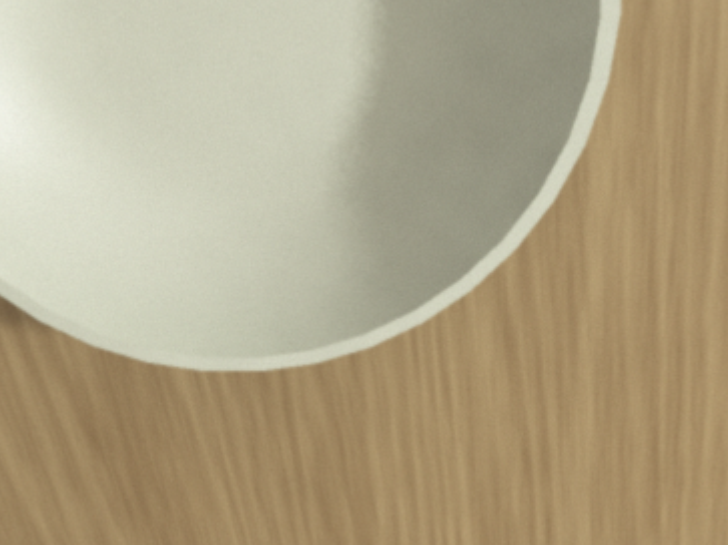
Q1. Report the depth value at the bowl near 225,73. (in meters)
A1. 0.176 m, roughly.

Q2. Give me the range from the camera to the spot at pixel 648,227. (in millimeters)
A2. Roughly 202 mm.

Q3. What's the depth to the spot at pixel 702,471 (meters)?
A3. It's roughly 0.234 m from the lens.

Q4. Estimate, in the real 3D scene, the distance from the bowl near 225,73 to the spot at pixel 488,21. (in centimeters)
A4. 4.8 cm or so.

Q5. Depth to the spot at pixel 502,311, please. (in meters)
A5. Around 0.209 m.

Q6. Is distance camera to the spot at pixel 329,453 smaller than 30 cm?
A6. Yep

